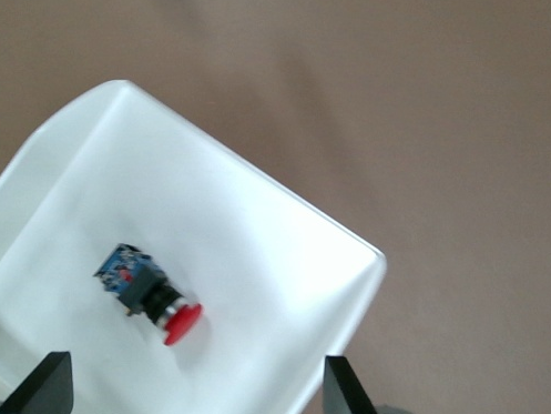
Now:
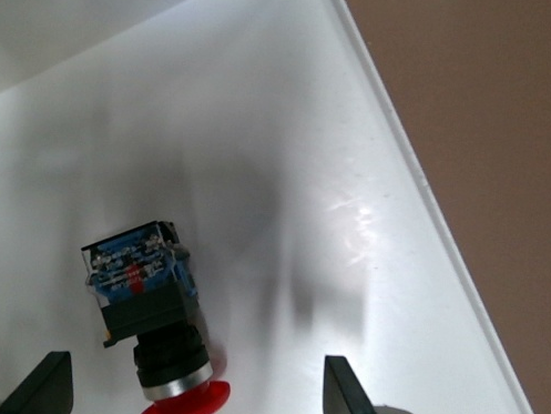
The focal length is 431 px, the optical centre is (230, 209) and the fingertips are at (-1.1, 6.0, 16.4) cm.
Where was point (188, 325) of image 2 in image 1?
[165, 286]
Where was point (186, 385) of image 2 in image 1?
[175, 308]
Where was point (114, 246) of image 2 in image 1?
[109, 266]
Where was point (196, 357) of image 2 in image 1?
[173, 294]
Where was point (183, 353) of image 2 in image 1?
[166, 294]
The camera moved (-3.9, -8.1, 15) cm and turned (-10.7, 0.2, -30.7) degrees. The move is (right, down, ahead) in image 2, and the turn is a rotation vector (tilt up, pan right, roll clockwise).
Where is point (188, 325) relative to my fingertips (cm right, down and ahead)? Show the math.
Same point in image 1: (165, 286)
Lens distortion: small
Without the rotation = (165, 286) rotated by (10.7, -0.2, 30.7) degrees = (155, 165)
Shift in y = 165 − 325 = -160 px
Pixels from centre = 165 − 209 = -44 px
Depth = (focal length × move down − pixels from centre × move ahead) ÷ shift = (431 × (-8.1) − (-44) × 15) ÷ (-160) = (-3491.1 − (-660)) ÷ (-160) = -2831.1 ÷ (-160) = 17.7 cm
Right of the camera = (x − centre x) × depth ÷ focal length = (188 − 230) × 17.7 ÷ 431 = -1.7 cm
Down from the camera = (y − centre y) × depth ÷ focal length = (325 − 209) × 17.7 ÷ 431 = 4.8 cm
Offset = (right, down, depth) − fingertips = (-1.7, 4.8, 17.7) − (-1.1, 6.0, 16.4) = (-0.6, -1.2, 1.3) cm
Would closing now pinch that exact spot? maybe
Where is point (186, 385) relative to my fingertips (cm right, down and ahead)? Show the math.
Same point in image 1: (175, 308)
Lens distortion: small
Without the rotation = (175, 308) rotated by (10.7, -0.2, 30.7) degrees = (153, 188)
Shift in y = 188 − 385 = -197 px
Pixels from centre = 188 − 209 = -21 px
Depth = (focal length × move down − pixels from centre × move ahead) ÷ shift = (431 × (-8.1) − (-21) × 15) ÷ (-197) = (-3491.1 − (-315)) ÷ (-197) = -3176.1 ÷ (-197) = 16.1 cm
Right of the camera = (x − centre x) × depth ÷ focal length = (186 − 230) × 16.1 ÷ 431 = -1.6 cm
Down from the camera = (y − centre y) × depth ÷ focal length = (385 − 209) × 16.1 ÷ 431 = 6.6 cm
Offset = (right, down, depth) − fingertips = (-1.6, 6.6, 16.1) − (-1.1, 6.0, 16.4) = (-0.5, 0.6, -0.3) cm
Would closing now pinch that exact spot? yes
